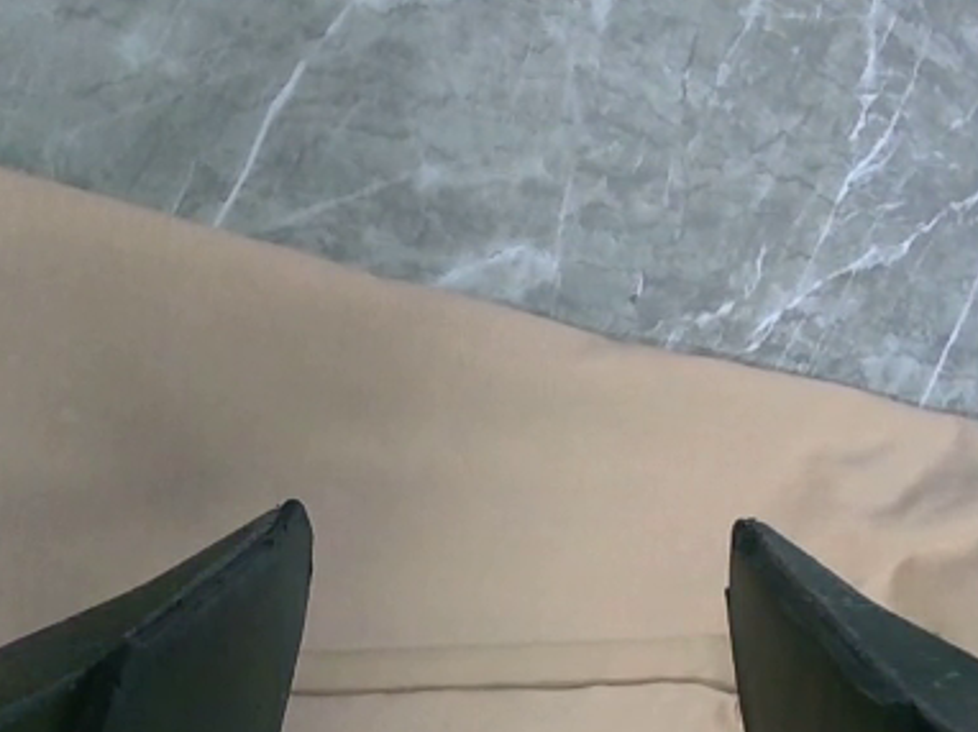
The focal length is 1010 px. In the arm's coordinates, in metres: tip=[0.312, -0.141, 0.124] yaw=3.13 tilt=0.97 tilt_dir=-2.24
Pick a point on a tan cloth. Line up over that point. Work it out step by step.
Tan cloth: at (24, 387)
Where the gripper would land: (220, 432)
Error right in the image ~ -0.040 m
Error up in the image ~ 0.014 m
Image right, in the arm's axes = (cos(yaw), sin(yaw)) = (cos(3.13), sin(3.13)) = (-1.000, 0.012)
Image up, in the arm's axes = (-sin(yaw), cos(yaw)) = (-0.012, -1.000)
Move = error right * image right + error up * image up = -0.040 * (-1.000, 0.012) + 0.014 * (-0.012, -1.000) = (0.040, -0.014) m
Goal = tip + move = (0.312, -0.141) + (0.040, -0.014) = (0.352, -0.155) m
Distance to move = sqrt(0.040**2 + (-0.014)**2) = 0.042 m
Lined up already (within 0.02 m)? 0.042 >= 0.02, so no
